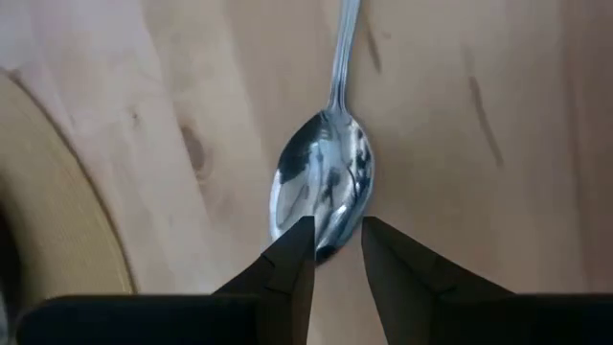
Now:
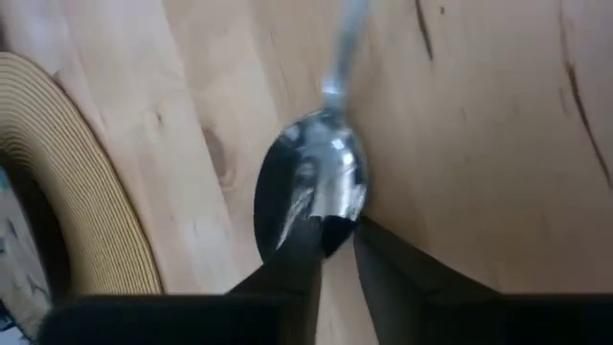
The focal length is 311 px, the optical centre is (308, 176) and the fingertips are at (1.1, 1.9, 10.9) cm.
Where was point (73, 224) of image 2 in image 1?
[29, 226]
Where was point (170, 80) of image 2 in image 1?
[149, 85]
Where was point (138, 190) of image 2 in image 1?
[109, 187]
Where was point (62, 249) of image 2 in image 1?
[16, 252]
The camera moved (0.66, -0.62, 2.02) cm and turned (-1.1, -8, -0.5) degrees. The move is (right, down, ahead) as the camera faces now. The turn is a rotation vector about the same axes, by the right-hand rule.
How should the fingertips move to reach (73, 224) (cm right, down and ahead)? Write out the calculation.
Match in image 1: (29, 226)
Lens distortion: small
With the camera's turn undone = (29, 226) rotated by (1.1, 8, 0.5) degrees = (99, 213)
Disparity in x = 99 - 73 = 26 px
Pixels from centre = 99 - 308 = -209 px
Depth = (focal length · move right - pixels from centre · move ahead) / disparity = (311 · 0.66 - (-209) · 2.02) / 26 = (205.26 - (-422.18)) / 26 = 627.44 / 26 = 24.1 cm
Right of the camera ≈ -18.5 cm
Down from the camera ≈ 3.8 cm
From the fingertips = (right, down, depth) - fingertips = (-18.5, 3.8, 24.1) - (1.1, 1.9, 10.9) = (-19.6, 1.9, 13.2) cm
Is that point where the fingertips would close? no
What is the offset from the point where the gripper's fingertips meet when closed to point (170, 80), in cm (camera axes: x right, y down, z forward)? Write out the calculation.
Match in image 1: (149, 85)
Lens distortion: small
With the camera's turn undone = (149, 85) rotated by (1.1, 8, 0.5) degrees = (200, 83)
Disparity in x = 200 - 170 = 30 px
Pixels from centre = 200 - 308 = -108 px
Depth = (focal length · move right - pixels from centre · move ahead) / disparity = (311 · 0.66 - (-108) · 2.02) / 30 = (205.26 - (-218.16)) / 30 = 423.42 / 30 = 14.1 cm
Right of the camera = (x - centre x) · depth / focal length = (170 - 308) · 14.1 / 311 = -6.3 cm
Down from the camera = (y - centre y) · depth / focal length = (80 - 176) · 14.1 / 311 = -4.4 cm
From the fingertips = (right, down, depth) - fingertips = (-6.3, -4.4, 14.1) - (1.1, 1.9, 10.9) = (-7.4, -6.3, 3.2) cm
Is that point where the fingertips would close? no
